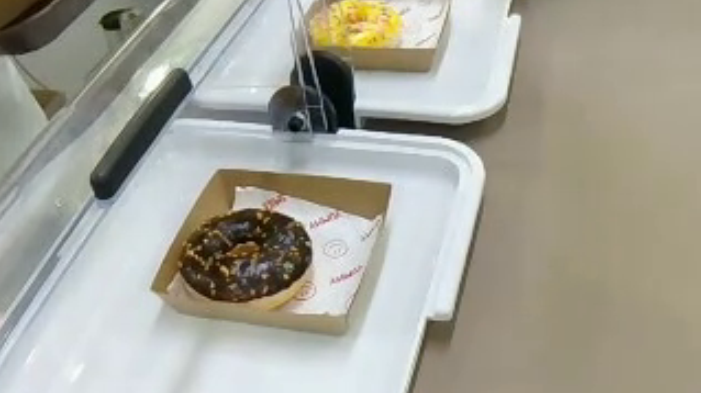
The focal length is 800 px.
From this photo, how wide is the dark chocolate donut at pixel 247,251 (cm)?
9.3 centimetres

Looking at this photo, what's the depth of the dark chocolate donut at pixel 247,251 (cm)?
54.3 centimetres

Farther one, the table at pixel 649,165 or the yellow donut at pixel 357,23?
the yellow donut

